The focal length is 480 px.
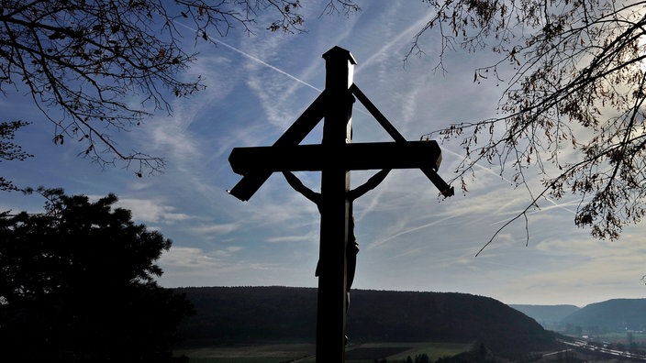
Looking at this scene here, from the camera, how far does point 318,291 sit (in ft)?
14.2

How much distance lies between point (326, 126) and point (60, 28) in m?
4.29

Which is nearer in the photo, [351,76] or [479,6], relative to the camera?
[351,76]

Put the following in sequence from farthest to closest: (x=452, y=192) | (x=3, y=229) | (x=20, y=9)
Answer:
(x=3, y=229)
(x=20, y=9)
(x=452, y=192)

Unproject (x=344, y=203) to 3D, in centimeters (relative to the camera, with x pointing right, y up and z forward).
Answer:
(20, -21, 441)

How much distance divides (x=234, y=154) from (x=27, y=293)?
49.7 ft

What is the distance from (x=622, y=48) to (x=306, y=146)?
5518 millimetres

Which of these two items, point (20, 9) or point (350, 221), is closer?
point (350, 221)

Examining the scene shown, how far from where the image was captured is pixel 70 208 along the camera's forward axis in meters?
18.9

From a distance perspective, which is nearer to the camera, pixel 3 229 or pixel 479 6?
pixel 479 6

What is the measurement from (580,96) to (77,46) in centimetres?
770

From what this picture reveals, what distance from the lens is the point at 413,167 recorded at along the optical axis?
4.39m

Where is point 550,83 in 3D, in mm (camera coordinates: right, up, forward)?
(3565, 1534, 7582)

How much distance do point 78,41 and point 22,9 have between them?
773 mm

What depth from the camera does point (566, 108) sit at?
25.2 feet

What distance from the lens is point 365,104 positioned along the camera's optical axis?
4688 millimetres

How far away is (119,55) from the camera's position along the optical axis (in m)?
7.07

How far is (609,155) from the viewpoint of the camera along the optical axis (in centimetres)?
774

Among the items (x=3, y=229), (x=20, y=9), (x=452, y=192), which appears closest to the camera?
(x=452, y=192)

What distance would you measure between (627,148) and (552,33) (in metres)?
2.19

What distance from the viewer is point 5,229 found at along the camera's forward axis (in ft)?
52.4

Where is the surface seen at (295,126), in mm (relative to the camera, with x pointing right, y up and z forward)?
(-278, 552, 4805)

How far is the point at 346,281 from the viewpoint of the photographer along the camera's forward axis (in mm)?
4340
